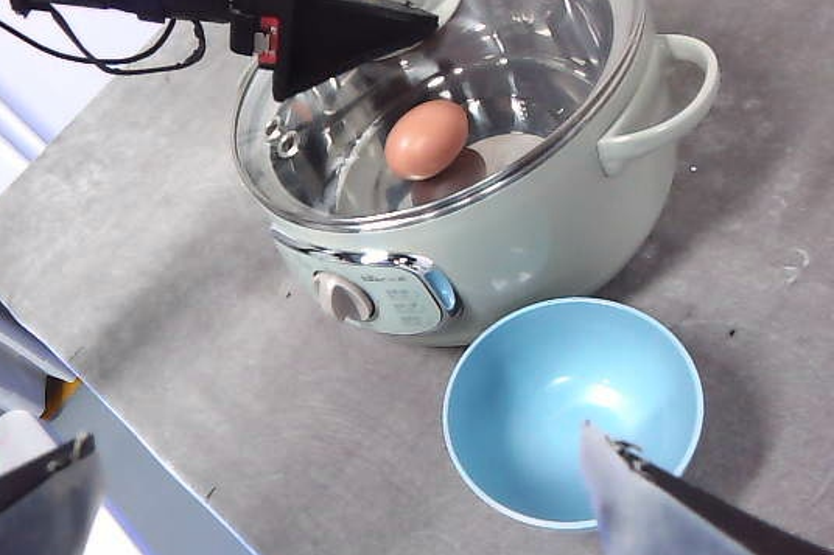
Operator: Is the measured width of the brown egg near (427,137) below 8 centimetres?
a) Yes b) No
Robot: a
Operator: In the camera image, is the brown egg up or down from the lid?
a) down b) up
Robot: a
